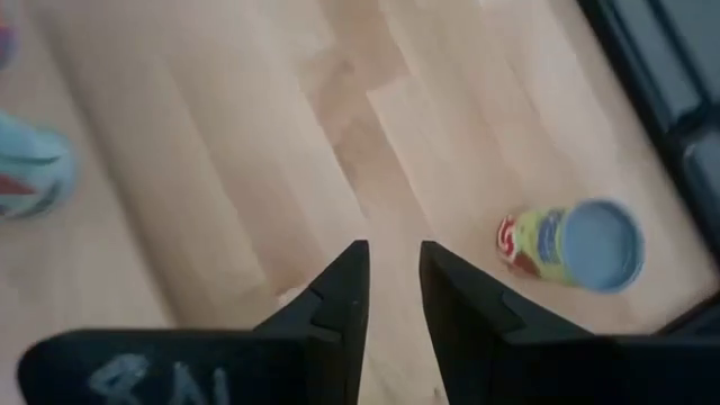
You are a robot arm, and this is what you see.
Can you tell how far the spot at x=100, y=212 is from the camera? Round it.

It's roughly 0.23m from the lens.

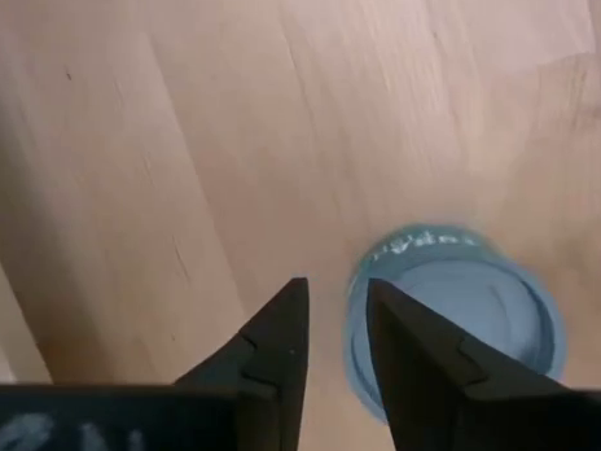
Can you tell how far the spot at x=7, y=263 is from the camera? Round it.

It's roughly 0.17m from the lens.

